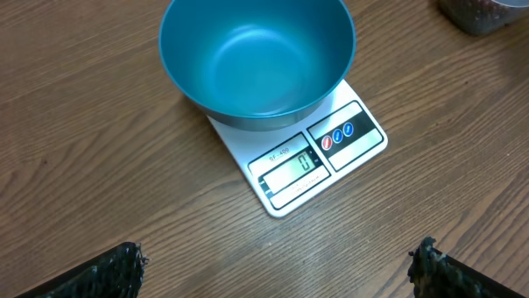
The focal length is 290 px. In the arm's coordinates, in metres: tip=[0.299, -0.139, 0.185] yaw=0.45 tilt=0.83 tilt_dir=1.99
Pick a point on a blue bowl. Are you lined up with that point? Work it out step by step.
Blue bowl: at (257, 53)
Spot straight below the gripper: (274, 266)
Error right in the image ≈ -0.021 m
Error up in the image ≈ 0.213 m
Image right, in the arm's axes = (cos(yaw), sin(yaw)) = (cos(0.45), sin(0.45)) = (0.900, 0.435)
Image up, in the arm's axes = (-sin(yaw), cos(yaw)) = (-0.435, 0.900)
Move = error right × image right + error up × image up = -0.021 × (0.900, 0.435) + 0.213 × (-0.435, 0.900) = (-0.112, 0.183) m
New position = tip + move = (0.299, -0.139) + (-0.112, 0.183) = (0.187, 0.044) m
Distance to move = √((-0.112)² + 0.183²) = 0.215 m
Lined up (within 0.02 m)? 0.215 ≥ 0.02, so no
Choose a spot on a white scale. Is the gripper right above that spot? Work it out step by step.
White scale: at (296, 158)
Spot straight below the gripper: (274, 266)
Error right in the image ≈ 0.021 m
Error up in the image ≈ 0.103 m
Image right, in the arm's axes = (cos(yaw), sin(yaw)) = (cos(0.45), sin(0.45)) = (0.900, 0.435)
Image up, in the arm's axes = (-sin(yaw), cos(yaw)) = (-0.435, 0.900)
Move = error right × image right + error up × image up = 0.021 × (0.900, 0.435) + 0.103 × (-0.435, 0.900) = (-0.026, 0.102) m
New position = tip + move = (0.299, -0.139) + (-0.026, 0.102) = (0.273, -0.037) m
Distance to move = √((-0.026)² + 0.102²) = 0.105 m
Lined up (within 0.02 m)? 0.105 ≥ 0.02, so no
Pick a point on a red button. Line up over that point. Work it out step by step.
Red button: at (327, 141)
Spot straight below the gripper: (274, 266)
Error right in the image ≈ 0.054 m
Error up in the image ≈ 0.123 m
Image right, in the arm's axes = (cos(yaw), sin(yaw)) = (cos(0.45), sin(0.45)) = (0.900, 0.435)
Image up, in the arm's axes = (-sin(yaw), cos(yaw)) = (-0.435, 0.900)
Move = error right × image right + error up × image up = 0.054 × (0.900, 0.435) + 0.123 × (-0.435, 0.900) = (-0.005, 0.134) m
New position = tip + move = (0.299, -0.139) + (-0.005, 0.134) = (0.294, -0.005) m
Distance to move = √((-0.005)² + 0.134²) = 0.134 m
Lined up to begin with (within 0.02 m)? 0.134 ≥ 0.02, so no
